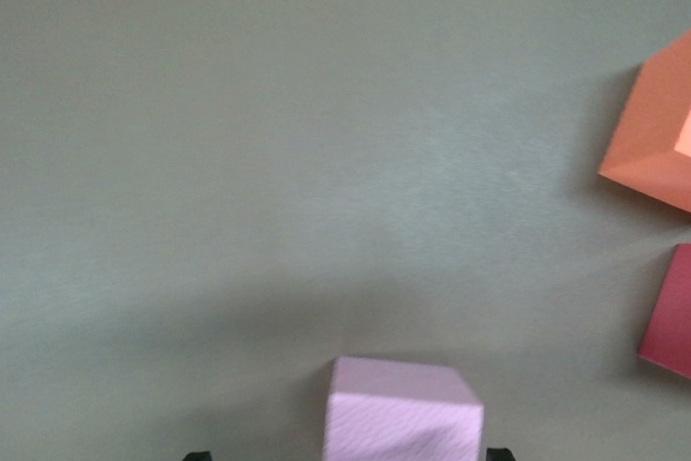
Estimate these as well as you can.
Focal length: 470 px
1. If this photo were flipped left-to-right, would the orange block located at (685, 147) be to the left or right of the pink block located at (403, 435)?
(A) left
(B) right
A
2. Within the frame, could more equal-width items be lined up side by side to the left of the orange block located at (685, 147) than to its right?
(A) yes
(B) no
A
